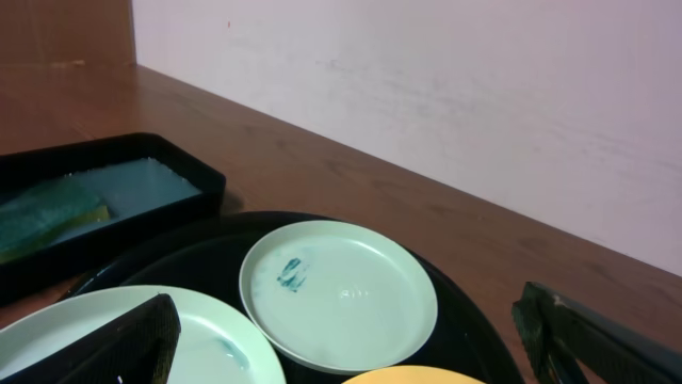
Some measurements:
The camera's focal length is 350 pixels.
Measuring the green sponge's sideways offset from the gripper along the camera's left-to-right axis, is it positive or negative?
A: positive
B: negative
B
Which sideways direction, right or left, would not bring the gripper nearer to the green sponge as the camera sees it?
A: right
B: left
A
